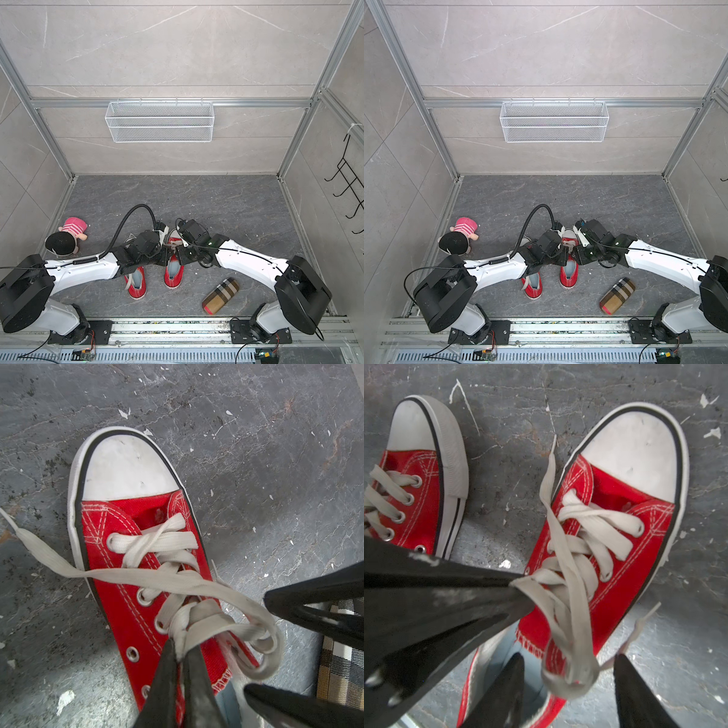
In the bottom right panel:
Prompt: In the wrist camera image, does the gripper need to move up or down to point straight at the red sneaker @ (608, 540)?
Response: In the wrist camera image, pointing straight at the red sneaker @ (608, 540) requires the gripper to move up.

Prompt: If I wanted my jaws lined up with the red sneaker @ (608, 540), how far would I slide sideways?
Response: Measured sideways from the fingers, the position of the red sneaker @ (608, 540) is 2.1 cm to the right.

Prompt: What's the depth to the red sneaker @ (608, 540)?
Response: The red sneaker @ (608, 540) lies at roughly 12.1 cm from the camera.

